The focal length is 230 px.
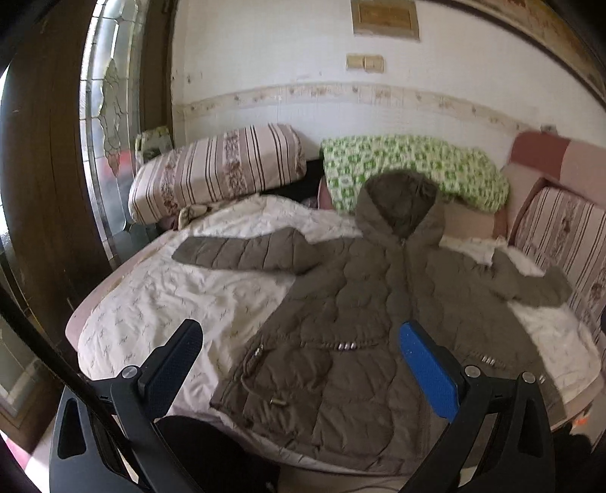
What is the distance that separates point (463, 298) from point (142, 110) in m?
1.471

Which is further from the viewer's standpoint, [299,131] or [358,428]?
[299,131]

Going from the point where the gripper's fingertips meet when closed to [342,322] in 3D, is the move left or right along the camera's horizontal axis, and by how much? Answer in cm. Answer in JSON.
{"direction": "right", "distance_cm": 7.1}

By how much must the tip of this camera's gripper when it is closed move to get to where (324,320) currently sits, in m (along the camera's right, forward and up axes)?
(0.039, 0.257, -0.079)

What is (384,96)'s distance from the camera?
0.838 m

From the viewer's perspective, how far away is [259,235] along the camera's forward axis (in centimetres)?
67.0

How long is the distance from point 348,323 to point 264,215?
571 millimetres

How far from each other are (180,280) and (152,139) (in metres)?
0.886

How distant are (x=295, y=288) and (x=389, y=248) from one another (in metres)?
0.312

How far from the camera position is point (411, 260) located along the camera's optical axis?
575 mm

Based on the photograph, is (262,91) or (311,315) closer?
(311,315)

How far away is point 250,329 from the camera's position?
15.46 inches

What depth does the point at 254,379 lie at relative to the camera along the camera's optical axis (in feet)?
0.884

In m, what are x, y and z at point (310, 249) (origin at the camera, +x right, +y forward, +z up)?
(0.020, 0.563, 0.011)

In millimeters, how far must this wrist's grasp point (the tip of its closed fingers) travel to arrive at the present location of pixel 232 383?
200

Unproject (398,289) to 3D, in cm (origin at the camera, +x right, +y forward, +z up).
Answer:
(21.0, 47.2, -7.8)

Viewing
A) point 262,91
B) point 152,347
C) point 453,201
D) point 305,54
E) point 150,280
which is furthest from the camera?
point 262,91

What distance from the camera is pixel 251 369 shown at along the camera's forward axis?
281mm

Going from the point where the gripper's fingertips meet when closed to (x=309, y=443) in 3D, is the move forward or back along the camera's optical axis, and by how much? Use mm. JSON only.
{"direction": "forward", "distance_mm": 74}

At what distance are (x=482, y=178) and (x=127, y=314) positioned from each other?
1136 millimetres

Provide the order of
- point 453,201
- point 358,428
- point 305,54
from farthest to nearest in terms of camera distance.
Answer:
point 305,54
point 453,201
point 358,428

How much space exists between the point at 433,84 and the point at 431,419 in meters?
1.215

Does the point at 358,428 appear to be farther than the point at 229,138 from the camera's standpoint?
No

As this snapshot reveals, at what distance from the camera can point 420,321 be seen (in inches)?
14.76

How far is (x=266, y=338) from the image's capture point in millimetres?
346

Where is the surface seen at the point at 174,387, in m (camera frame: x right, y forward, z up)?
(-0.051, 0.072, -0.054)

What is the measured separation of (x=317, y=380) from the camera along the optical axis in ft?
0.912
